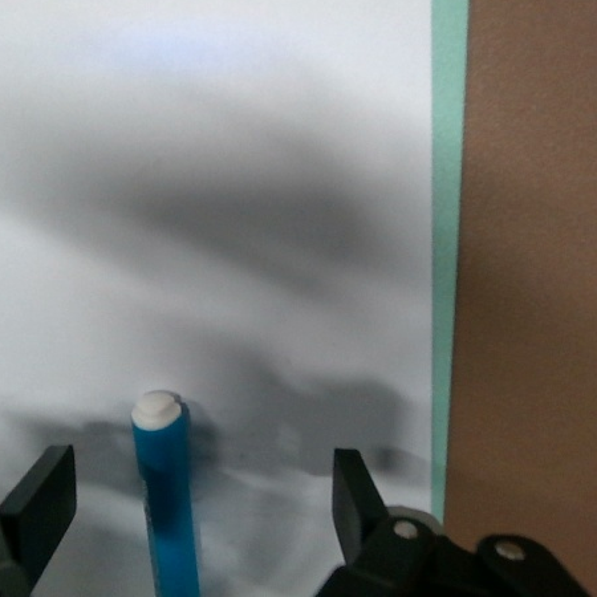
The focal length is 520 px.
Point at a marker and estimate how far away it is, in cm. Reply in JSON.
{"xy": [166, 492], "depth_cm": 16.0}
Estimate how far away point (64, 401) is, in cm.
16.8
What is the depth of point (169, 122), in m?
0.142
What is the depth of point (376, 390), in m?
0.161
